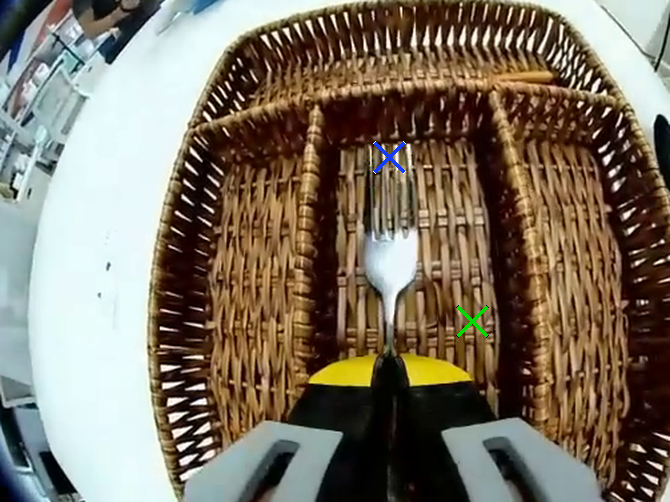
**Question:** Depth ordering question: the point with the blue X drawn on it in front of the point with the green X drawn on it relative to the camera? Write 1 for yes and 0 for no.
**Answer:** 0

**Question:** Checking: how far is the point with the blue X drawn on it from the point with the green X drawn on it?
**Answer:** That's roughly 9.3 centimeters.

